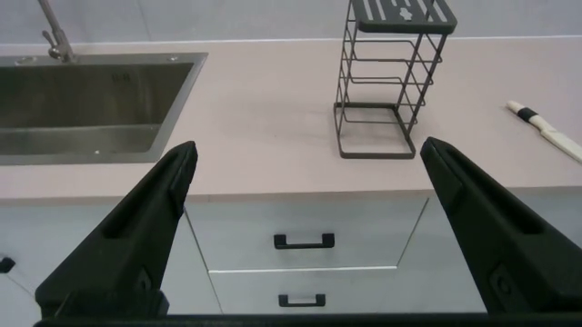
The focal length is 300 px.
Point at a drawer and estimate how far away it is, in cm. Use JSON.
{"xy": [366, 227], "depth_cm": 46.3}
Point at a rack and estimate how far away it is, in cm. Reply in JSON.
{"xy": [419, 18], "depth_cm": 33.1}
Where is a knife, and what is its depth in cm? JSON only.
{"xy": [526, 113], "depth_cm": 51.7}
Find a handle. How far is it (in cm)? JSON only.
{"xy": [328, 237], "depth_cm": 47.4}
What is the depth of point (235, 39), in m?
0.815
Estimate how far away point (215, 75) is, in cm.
64.9
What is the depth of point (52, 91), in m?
0.737
